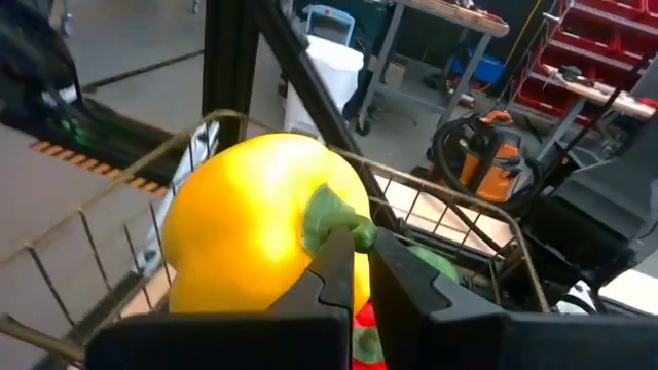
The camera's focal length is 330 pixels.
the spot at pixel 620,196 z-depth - 0.277 meters
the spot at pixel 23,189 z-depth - 1.325 meters
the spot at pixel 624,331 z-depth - 0.035 meters
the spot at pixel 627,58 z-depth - 3.061 meters
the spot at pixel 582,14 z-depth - 3.028 meters
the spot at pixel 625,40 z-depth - 3.041 meters
